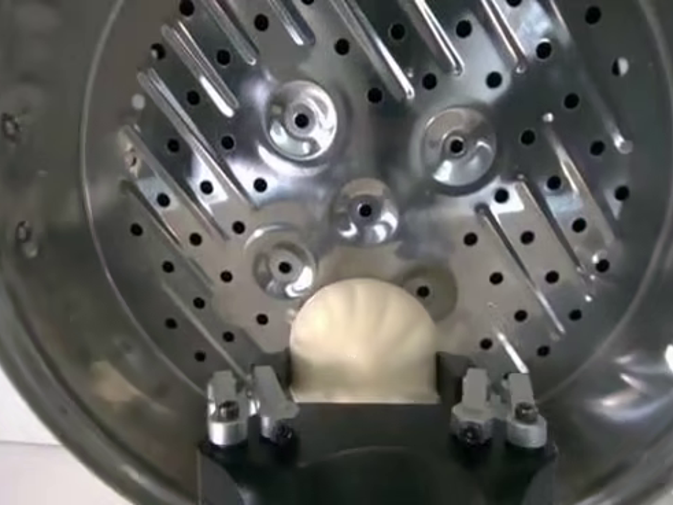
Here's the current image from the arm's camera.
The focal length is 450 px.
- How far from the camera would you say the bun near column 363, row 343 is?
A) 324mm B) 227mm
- B)
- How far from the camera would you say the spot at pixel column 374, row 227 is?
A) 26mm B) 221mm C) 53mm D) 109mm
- B)
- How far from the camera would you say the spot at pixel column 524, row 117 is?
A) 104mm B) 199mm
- B)
